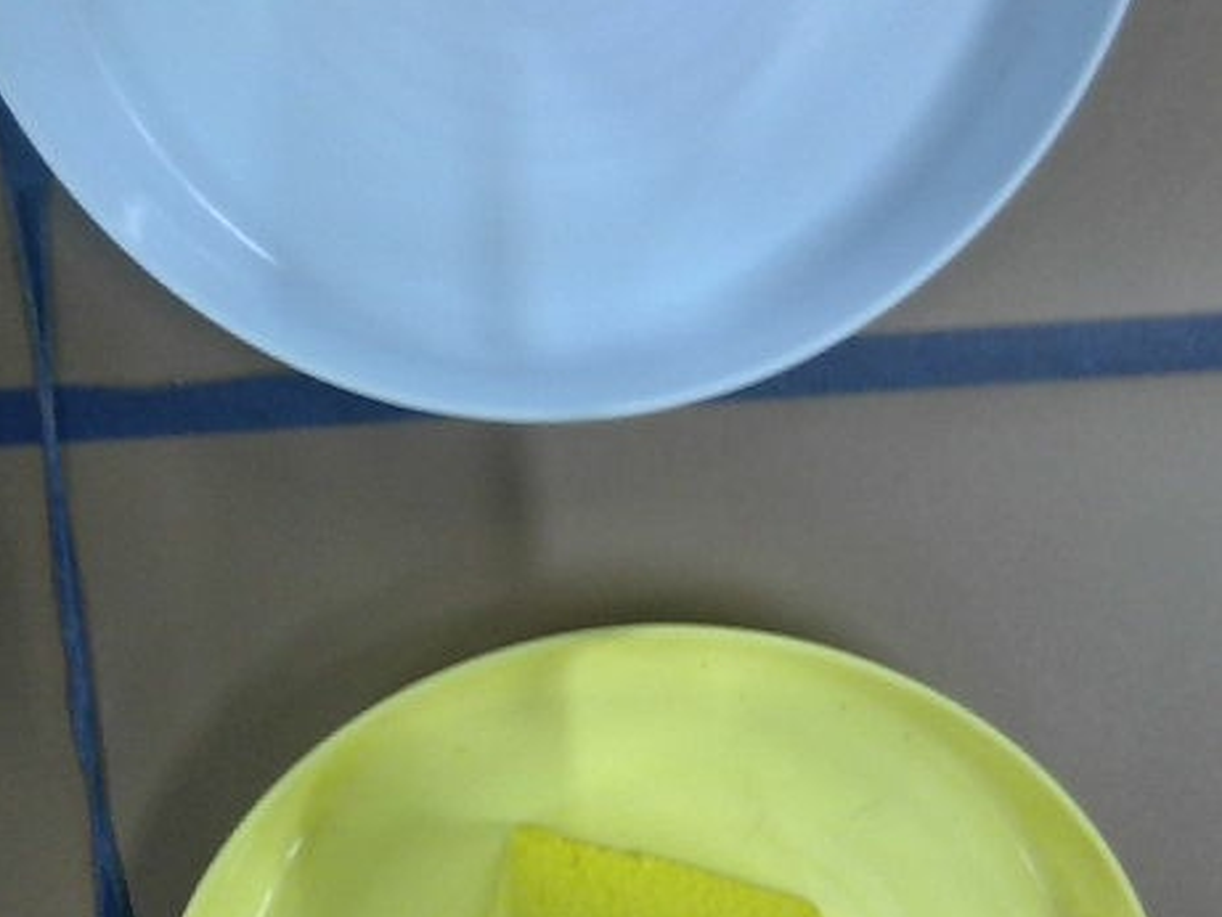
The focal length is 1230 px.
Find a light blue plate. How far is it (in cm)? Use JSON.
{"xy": [518, 181], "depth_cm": 21.2}
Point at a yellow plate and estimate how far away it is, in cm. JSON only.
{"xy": [767, 759], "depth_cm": 23.4}
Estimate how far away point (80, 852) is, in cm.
24.1
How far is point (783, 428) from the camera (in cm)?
22.5
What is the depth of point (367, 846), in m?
0.237
